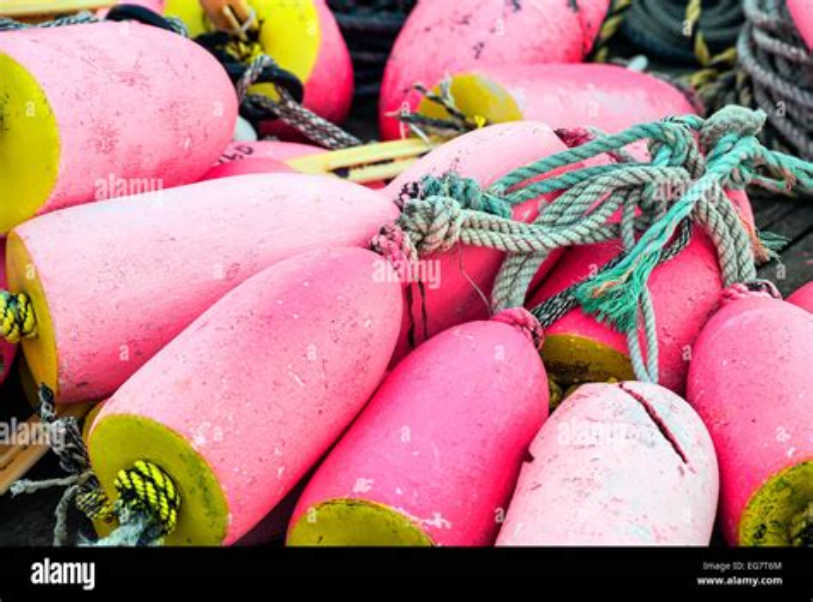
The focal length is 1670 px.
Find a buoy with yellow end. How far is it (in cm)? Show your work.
Pixel: (258, 393)
Endpoints: (103, 541), (388, 266)
Size in the image = sqrt((388 - 103)^2 + (541 - 266)^2) = 396 px
Real size ≈ 31.0 cm
Depth = focal length * real size / size in the image = 1670 * 31.0 / 396 = 130.7 cm
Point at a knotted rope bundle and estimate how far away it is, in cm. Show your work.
Pixel: (592, 213)
Endpoints: (379, 251), (812, 179)
Size in the image = sqrt((812 - 379)^2 + (251 - 179)^2) = 439 px
Real size ≈ 40.4 cm
Depth = focal length * real size / size in the image = 1670 * 40.4 / 439 = 153.7 cm
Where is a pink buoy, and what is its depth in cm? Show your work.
Pixel: (165, 266)
Endpoints: (24, 342), (371, 191)
Size in the image = sqrt((371 - 24)^2 + (342 - 191)^2) = 378 px
Real size ≈ 32.2 cm
Depth = focal length * real size / size in the image = 1670 * 32.2 / 378 = 142.3 cm
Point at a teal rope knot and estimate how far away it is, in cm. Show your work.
Pixel: (460, 194)
Endpoints: (415, 186), (510, 204)
Size in the image = sqrt((510 - 415)^2 + (204 - 186)^2) = 97 px
Real size ≈ 8.7 cm
Depth = focal length * real size / size in the image = 1670 * 8.7 / 97 = 149.8 cm
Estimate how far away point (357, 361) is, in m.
1.364
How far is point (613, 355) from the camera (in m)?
1.486
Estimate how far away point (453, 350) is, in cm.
140.7
